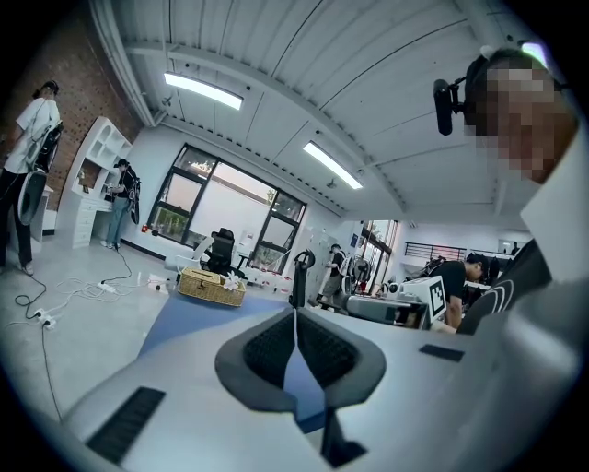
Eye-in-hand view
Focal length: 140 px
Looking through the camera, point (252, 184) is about 329 centimetres away.
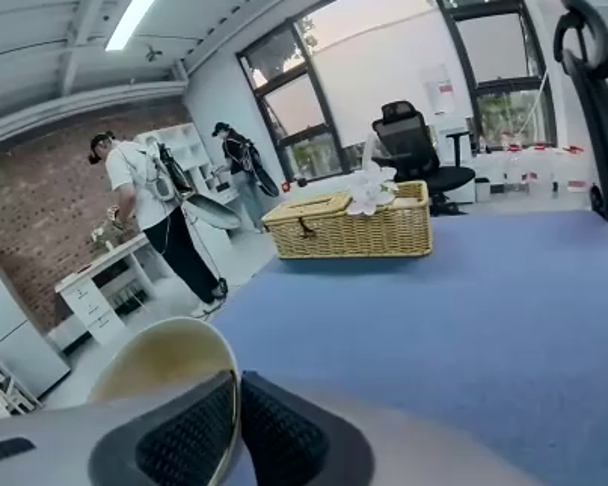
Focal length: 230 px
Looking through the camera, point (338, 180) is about 312 centimetres away.
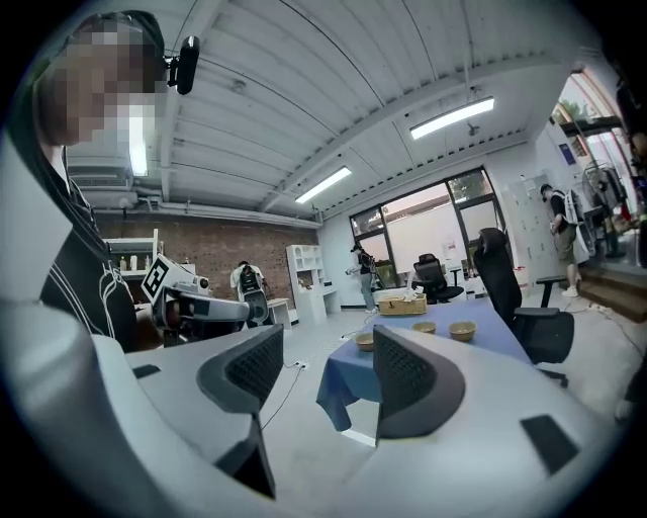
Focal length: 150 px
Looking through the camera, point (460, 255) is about 256 centimetres away.
